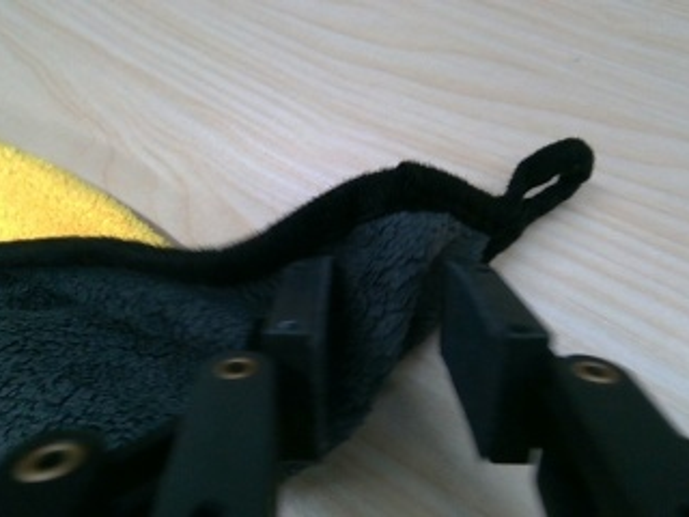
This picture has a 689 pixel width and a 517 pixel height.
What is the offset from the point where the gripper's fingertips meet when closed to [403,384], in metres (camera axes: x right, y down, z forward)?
(0.009, 0.029, 0.018)

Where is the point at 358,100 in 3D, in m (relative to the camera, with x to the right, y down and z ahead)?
(0.005, -0.062, 0.184)

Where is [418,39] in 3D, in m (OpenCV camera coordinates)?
(0.032, -0.093, 0.199)

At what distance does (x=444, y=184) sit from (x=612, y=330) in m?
0.07

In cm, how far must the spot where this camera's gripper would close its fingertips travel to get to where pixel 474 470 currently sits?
5.5

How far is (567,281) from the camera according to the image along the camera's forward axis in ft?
0.47

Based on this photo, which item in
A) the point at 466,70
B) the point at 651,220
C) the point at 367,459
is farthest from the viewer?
the point at 466,70

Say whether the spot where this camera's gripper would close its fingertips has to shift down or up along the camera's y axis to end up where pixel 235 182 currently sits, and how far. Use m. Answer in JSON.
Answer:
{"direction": "up", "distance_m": 0.034}

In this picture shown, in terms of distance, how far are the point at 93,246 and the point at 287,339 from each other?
9.4cm

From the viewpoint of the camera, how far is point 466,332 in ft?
0.28

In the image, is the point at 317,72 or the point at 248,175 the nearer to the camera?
the point at 248,175

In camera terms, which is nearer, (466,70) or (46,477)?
(46,477)

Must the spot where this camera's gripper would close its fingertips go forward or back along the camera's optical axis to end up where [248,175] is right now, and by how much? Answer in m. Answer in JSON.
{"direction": "forward", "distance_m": 0.057}

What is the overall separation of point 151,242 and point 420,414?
97 millimetres

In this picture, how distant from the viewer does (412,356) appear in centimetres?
12.2

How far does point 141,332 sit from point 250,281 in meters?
0.03

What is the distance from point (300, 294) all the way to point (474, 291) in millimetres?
31

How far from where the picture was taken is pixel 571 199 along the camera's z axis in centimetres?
15.8

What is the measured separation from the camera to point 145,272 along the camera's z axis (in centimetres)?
13.2

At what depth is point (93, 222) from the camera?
15.1 cm

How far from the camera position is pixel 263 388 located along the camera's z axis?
0.215 ft

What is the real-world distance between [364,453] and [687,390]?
0.09m

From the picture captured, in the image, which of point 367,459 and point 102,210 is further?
point 102,210

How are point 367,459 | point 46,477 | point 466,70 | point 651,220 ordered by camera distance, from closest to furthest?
point 46,477 → point 367,459 → point 651,220 → point 466,70

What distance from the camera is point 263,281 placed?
13.0 centimetres

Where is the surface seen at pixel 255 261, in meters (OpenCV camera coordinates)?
(-0.024, 0.001, 0.128)

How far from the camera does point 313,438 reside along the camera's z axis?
7.4 cm
